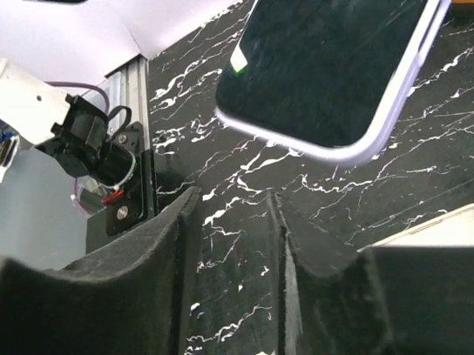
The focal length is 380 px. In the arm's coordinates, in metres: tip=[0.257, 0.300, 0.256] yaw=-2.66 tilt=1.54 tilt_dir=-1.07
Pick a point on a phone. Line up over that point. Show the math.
Phone: at (353, 2)
Going straight down, the gripper lands at: (376, 323)
Error right in the image ≈ 0.064 m, ignoring height (the point only appears left of the landing spot because of the viewpoint)
Error up in the image ≈ 0.048 m
Image right, in the arm's axes = (cos(yaw), sin(yaw)) = (cos(-2.66), sin(-2.66)) = (-0.886, -0.463)
Image up, in the arm's axes = (-sin(yaw), cos(yaw)) = (0.463, -0.886)
Move = error right × image right + error up × image up = 0.064 × (-0.886, -0.463) + 0.048 × (0.463, -0.886) = (-0.034, -0.072) m
Goal = tip + move = (0.257, 0.300) + (-0.034, -0.072) = (0.223, 0.228) m
Length of the move = √((-0.034)² + (-0.072)²) = 0.080 m
Lined up before moving (within 0.02 m)? 0.080 ≥ 0.02, so no
